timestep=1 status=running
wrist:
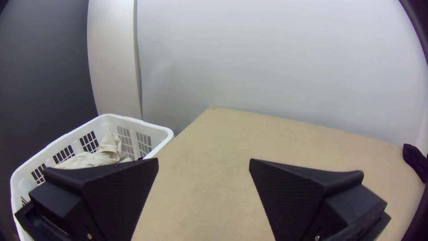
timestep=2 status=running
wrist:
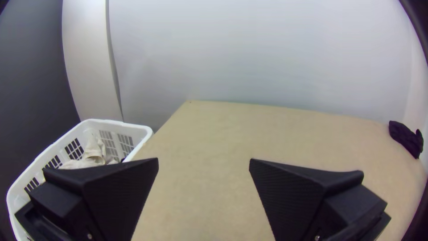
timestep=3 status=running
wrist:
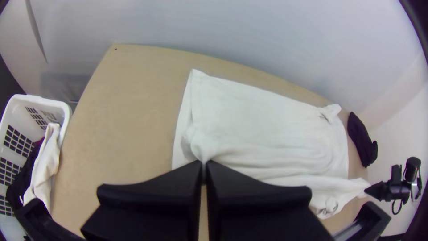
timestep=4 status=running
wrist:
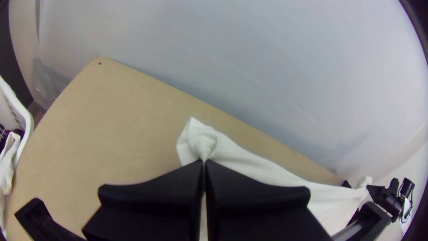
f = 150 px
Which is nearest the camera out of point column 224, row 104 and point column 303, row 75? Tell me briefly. Point column 303, row 75 is the nearer one.
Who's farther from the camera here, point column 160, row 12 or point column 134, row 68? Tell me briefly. Point column 134, row 68 is the farther one.
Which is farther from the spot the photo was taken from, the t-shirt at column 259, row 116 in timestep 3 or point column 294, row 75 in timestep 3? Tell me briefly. The more distant is point column 294, row 75 in timestep 3.
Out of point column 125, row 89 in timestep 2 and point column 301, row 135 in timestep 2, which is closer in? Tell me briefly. Looks like point column 301, row 135 in timestep 2.
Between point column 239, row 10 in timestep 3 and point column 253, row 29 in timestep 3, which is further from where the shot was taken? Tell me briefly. Point column 253, row 29 in timestep 3 is farther.
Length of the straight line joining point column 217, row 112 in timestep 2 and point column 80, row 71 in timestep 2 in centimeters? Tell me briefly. Just about 91.4 cm.
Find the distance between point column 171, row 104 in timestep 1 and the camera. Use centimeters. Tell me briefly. Maybe 69.7 cm.
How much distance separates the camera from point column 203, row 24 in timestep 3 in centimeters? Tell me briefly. The camera is 33.7 cm from point column 203, row 24 in timestep 3.
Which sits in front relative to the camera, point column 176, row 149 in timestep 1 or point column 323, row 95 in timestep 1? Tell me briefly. Point column 176, row 149 in timestep 1 is the nearer one.
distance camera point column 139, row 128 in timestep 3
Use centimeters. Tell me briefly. That's 27.7 cm.
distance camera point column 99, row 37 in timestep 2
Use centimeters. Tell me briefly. Roughly 57.3 cm from the viewpoint.
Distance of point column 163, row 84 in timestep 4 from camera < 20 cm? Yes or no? No.
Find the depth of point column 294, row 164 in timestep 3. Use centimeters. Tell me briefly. Depth: 31.7 cm.
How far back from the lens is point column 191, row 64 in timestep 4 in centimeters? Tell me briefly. I'd estimate 29.4 cm.
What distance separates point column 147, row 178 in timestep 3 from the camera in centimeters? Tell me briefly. Its depth is about 24.2 cm.
